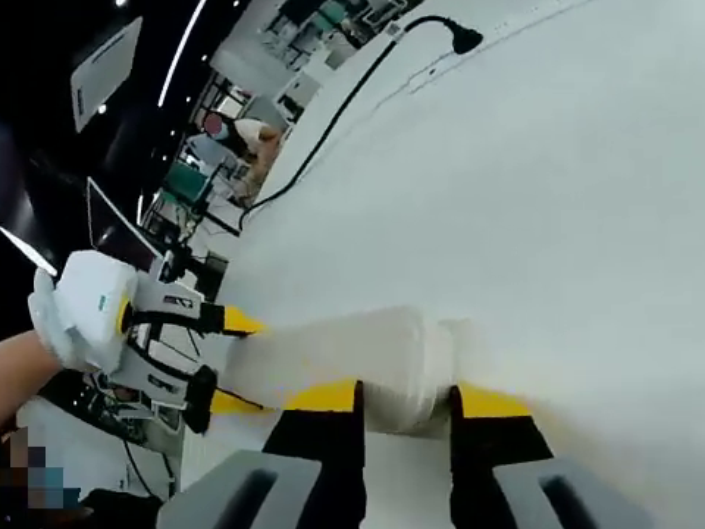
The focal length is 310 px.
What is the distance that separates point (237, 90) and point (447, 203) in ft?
23.315

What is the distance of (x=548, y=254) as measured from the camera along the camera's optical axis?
116mm

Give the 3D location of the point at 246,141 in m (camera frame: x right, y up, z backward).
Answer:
(-0.843, 0.911, -2.148)

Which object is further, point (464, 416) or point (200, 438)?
point (200, 438)

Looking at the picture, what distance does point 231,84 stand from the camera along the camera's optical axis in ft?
18.274

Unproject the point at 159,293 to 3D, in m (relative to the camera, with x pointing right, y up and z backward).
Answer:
(-0.160, -0.025, -0.219)

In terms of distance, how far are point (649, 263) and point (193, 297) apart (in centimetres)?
29.8

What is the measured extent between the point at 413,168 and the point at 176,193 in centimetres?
178.1

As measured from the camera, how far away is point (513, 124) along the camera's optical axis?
16.5 cm

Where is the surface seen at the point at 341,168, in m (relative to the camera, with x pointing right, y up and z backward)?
(-0.015, 0.111, -0.348)

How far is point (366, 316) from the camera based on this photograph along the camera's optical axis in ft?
0.465

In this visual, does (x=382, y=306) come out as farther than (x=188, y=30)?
No

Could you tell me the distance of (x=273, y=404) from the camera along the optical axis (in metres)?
0.187

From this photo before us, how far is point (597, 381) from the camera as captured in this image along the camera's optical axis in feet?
0.258

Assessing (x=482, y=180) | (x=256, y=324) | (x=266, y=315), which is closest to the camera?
(x=482, y=180)

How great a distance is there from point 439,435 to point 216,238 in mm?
1997

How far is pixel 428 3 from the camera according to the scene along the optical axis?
1.780 feet

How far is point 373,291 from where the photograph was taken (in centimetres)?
20.0

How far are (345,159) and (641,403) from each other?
0.354 m

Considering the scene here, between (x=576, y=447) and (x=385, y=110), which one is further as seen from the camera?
(x=385, y=110)

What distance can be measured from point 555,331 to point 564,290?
0.018 metres

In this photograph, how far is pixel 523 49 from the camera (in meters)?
0.190

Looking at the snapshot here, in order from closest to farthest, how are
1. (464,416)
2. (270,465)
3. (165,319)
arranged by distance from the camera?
(270,465)
(464,416)
(165,319)
